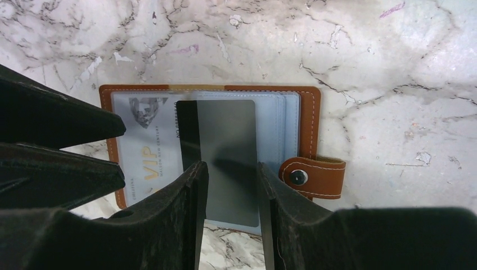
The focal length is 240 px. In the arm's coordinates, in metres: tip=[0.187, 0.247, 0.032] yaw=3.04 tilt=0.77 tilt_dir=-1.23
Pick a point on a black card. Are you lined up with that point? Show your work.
Black card: pixel (217, 125)
Where the gripper would land, going straight down: (237, 163)
Offset right in the image ≈ -0.011 m
Offset up in the image ≈ 0.024 m
Image right, in the arm's axes = (cos(yaw), sin(yaw)) = (cos(3.04), sin(3.04)) = (-0.995, 0.101)
Image up, in the arm's axes = (-sin(yaw), cos(yaw)) = (-0.101, -0.995)
Move = offset right × image right + offset up × image up = -0.011 × (-0.995, 0.101) + 0.024 × (-0.101, -0.995) = (0.009, -0.025) m
Goal = tip + move = (0.187, 0.247) + (0.009, -0.025) = (0.196, 0.222) m
Distance to move = √(0.009² + (-0.025)²) = 0.027 m
Lined up (within 0.02 m)? 0.027 ≥ 0.02, so no
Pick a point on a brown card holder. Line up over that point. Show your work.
Brown card holder: pixel (312, 172)
Where the gripper would land, going straight down: (237, 163)
Offset right in the image ≈ 0.048 m
Offset up in the image ≈ 0.002 m
Image right, in the arm's axes = (cos(yaw), sin(yaw)) = (cos(3.04), sin(3.04)) = (-0.995, 0.101)
Image up, in the arm's axes = (-sin(yaw), cos(yaw)) = (-0.101, -0.995)
Move = offset right × image right + offset up × image up = 0.048 × (-0.995, 0.101) + 0.002 × (-0.101, -0.995) = (-0.048, 0.003) m
Goal = tip + move = (0.187, 0.247) + (-0.048, 0.003) = (0.139, 0.250) m
Distance to move = √((-0.048)² + 0.003²) = 0.048 m
Lined up before the move (within 0.02 m)? 0.048 ≥ 0.02, so no
